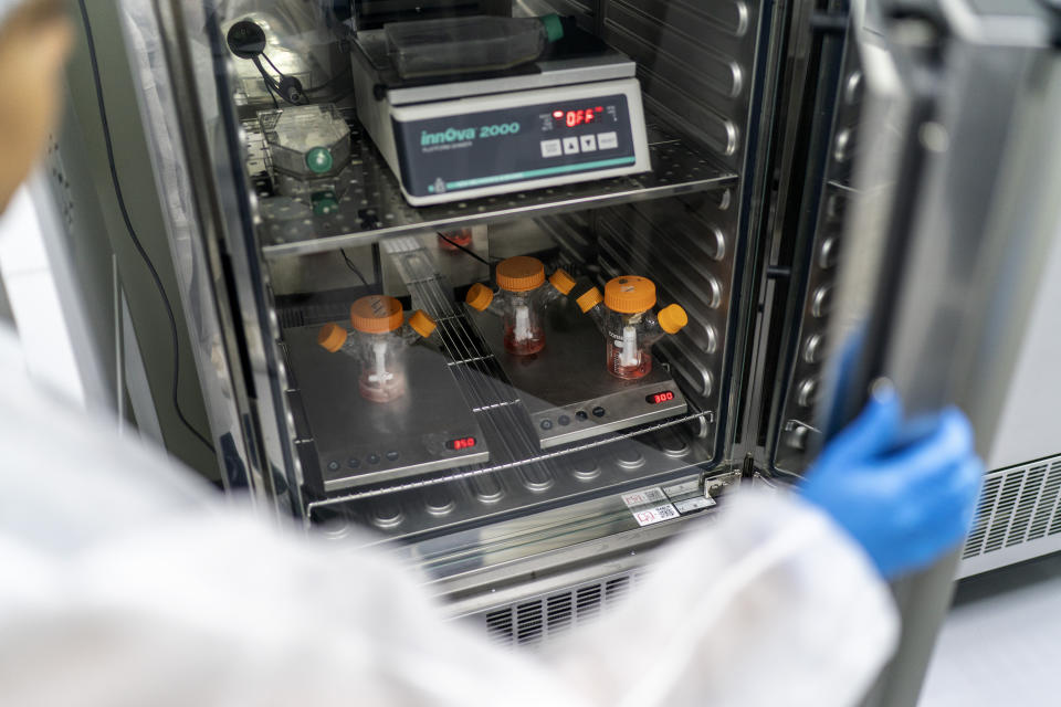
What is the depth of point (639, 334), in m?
1.610
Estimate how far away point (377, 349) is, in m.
1.557
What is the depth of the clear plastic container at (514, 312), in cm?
168.0
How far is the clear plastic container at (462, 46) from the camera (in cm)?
130.5
